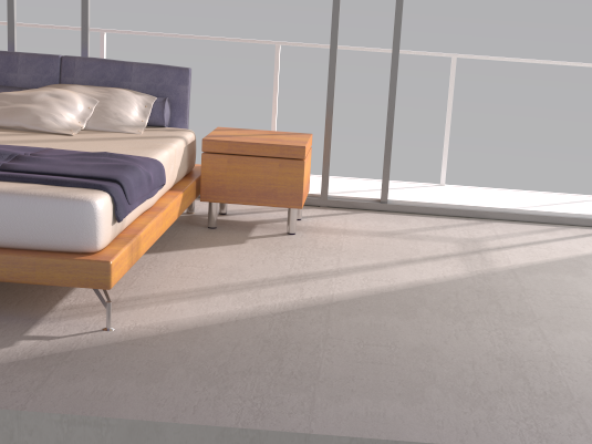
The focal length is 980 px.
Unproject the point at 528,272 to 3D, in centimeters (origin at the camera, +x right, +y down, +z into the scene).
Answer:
(132, 29, 552)

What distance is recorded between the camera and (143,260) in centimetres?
534

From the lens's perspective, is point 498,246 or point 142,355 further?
point 498,246

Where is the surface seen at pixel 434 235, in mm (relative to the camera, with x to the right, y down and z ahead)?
(892, 86, 6284)

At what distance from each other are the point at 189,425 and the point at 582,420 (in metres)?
1.44

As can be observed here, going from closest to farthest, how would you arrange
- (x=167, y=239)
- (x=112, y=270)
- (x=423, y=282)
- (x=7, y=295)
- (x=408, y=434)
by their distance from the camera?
(x=408, y=434), (x=112, y=270), (x=7, y=295), (x=423, y=282), (x=167, y=239)

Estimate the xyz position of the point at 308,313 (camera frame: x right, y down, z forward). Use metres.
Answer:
(0.06, 0.43, 4.61)

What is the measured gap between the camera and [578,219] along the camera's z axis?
6769mm

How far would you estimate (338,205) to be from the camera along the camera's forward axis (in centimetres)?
690

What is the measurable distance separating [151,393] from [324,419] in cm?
65

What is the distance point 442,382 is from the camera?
3.86 m

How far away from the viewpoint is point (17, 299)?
460cm

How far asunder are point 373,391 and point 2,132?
119 inches

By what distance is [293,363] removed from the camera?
3.98 metres

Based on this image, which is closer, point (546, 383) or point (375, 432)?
point (375, 432)

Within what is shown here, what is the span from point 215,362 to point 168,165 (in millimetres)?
1811

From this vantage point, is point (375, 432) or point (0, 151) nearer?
point (375, 432)

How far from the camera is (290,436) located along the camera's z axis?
11.0ft

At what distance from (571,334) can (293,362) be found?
54.7 inches

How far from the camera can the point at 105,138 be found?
570cm

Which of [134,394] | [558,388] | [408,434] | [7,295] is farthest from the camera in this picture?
[7,295]

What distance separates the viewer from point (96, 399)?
11.7 feet

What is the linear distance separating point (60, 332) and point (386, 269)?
1.95 m
